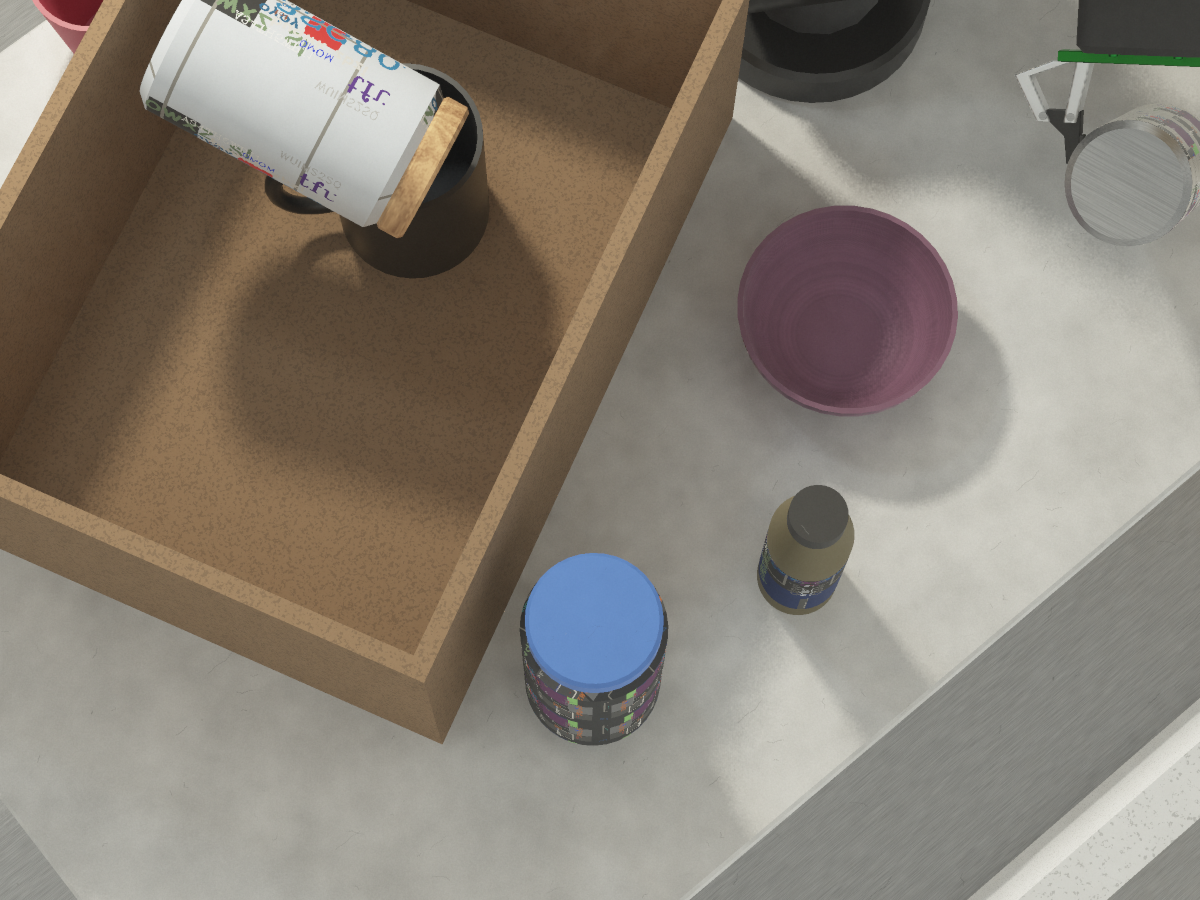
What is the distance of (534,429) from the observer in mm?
1239

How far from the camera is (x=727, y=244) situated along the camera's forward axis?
4.755 ft

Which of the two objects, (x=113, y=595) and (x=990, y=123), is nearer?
(x=113, y=595)

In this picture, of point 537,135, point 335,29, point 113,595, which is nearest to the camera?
point 335,29

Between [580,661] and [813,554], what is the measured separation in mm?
140

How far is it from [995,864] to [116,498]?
2.963 ft

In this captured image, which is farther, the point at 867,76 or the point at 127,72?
the point at 867,76

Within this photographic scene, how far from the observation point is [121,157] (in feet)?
4.575

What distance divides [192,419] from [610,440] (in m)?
0.233

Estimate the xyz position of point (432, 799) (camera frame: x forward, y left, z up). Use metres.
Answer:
(1.358, 0.090, -0.187)

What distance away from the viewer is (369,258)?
142.9 centimetres

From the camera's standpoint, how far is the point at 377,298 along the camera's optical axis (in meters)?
1.435

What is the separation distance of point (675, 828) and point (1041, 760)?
2.497 ft

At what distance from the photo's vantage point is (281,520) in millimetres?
1398

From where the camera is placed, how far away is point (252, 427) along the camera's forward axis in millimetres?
1413

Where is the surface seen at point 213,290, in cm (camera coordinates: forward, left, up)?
(143.6, 21.8, 9.0)

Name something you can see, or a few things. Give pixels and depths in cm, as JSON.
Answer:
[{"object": "can", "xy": [1136, 175], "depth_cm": 131.9}, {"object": "bowl", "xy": [847, 310], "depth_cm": 143.4}]

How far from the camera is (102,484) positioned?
1.403 metres
